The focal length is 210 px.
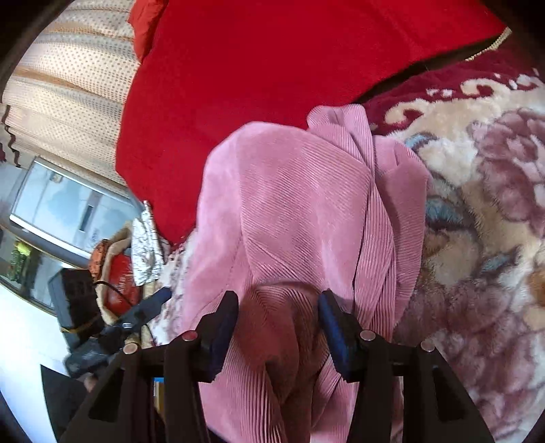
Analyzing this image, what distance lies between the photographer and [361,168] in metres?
0.118

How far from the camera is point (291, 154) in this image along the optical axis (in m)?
0.136

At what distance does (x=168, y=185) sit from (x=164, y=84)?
33.0 cm

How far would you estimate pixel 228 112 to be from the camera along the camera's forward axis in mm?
355

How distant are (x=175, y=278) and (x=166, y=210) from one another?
11.55 inches

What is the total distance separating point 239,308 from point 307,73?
32.3cm

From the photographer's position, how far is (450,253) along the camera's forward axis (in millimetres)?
97

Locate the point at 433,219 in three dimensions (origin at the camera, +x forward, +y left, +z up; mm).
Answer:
(113, -107, 14)

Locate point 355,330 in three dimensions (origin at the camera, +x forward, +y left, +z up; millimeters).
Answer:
(79, -34, -39)

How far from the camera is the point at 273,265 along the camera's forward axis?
12.8cm

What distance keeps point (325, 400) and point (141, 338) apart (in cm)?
101.3

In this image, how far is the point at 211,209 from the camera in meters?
0.193

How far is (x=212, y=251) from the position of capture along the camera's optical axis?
173 mm

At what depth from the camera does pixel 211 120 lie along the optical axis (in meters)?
0.385

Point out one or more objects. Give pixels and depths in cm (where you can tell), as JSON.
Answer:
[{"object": "floral blanket", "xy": [477, 222]}, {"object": "dotted curtain", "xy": [68, 85]}, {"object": "pink garment", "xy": [290, 204], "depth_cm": 13.3}]

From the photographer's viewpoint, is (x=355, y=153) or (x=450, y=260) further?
(x=355, y=153)

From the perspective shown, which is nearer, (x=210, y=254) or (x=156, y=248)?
(x=210, y=254)

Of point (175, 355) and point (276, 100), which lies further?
point (276, 100)
